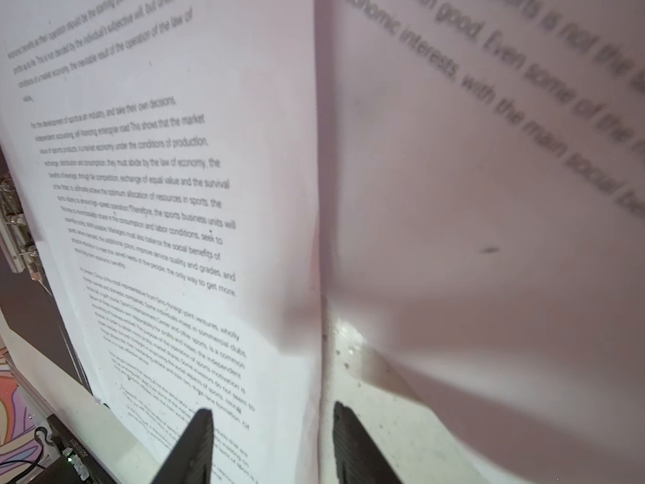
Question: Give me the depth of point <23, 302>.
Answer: 28.2 centimetres

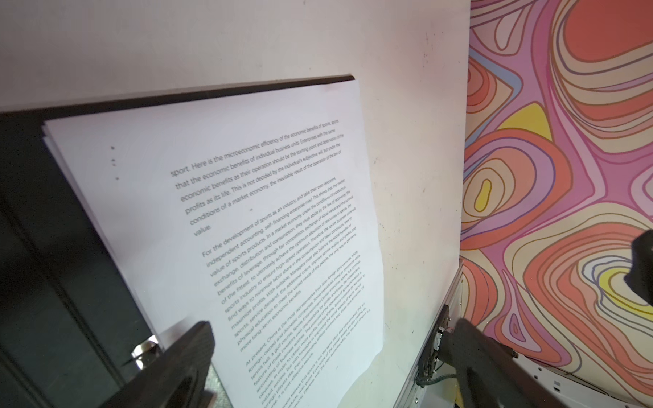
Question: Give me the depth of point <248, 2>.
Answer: 14.6 centimetres

